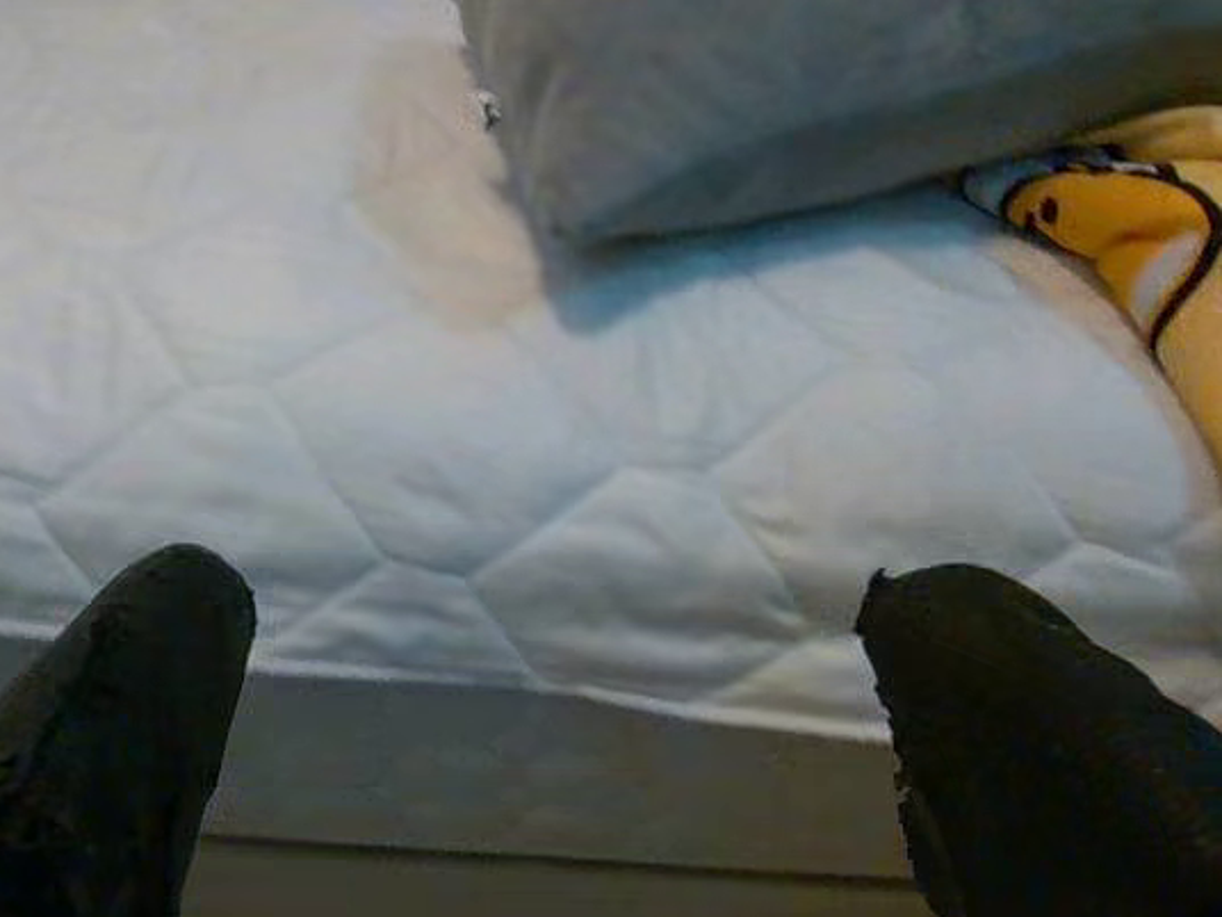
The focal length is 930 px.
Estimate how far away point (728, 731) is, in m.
0.378
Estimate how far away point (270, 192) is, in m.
0.452
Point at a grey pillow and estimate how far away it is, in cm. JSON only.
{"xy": [666, 108], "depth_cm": 33.5}
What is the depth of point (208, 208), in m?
0.443
